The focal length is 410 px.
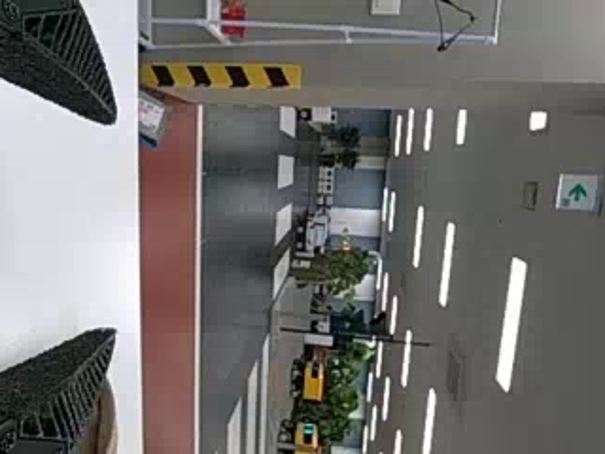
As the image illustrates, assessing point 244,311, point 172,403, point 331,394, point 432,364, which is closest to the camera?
point 172,403

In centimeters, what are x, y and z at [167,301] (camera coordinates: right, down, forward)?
(-91.7, 50.5, 271.9)

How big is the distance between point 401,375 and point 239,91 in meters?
8.15

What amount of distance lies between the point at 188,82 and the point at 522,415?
12.348ft

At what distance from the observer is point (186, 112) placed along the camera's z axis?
2.73 meters

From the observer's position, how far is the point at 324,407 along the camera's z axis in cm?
991.1

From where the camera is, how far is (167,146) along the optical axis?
250.3 cm

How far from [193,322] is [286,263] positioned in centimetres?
490.9

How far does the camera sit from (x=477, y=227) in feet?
16.93

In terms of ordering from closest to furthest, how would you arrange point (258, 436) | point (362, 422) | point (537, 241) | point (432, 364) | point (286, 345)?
point (537, 241) → point (258, 436) → point (432, 364) → point (286, 345) → point (362, 422)

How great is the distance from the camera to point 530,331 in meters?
3.59

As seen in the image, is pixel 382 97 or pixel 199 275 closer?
pixel 382 97

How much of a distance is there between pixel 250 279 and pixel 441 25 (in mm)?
3836

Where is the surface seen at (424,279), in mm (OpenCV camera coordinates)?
(2297, 987, 7923)

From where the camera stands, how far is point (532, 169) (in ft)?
12.35

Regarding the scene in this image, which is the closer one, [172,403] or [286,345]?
[172,403]

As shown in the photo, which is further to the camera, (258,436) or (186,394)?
(258,436)

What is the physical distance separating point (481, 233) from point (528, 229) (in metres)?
1.23

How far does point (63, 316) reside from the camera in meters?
0.32

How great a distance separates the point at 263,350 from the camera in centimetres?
605.6

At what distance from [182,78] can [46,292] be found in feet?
6.15

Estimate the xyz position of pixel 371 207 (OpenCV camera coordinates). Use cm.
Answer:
(218.1, -63.9, 1328.7)

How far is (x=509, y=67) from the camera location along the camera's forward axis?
1781 millimetres
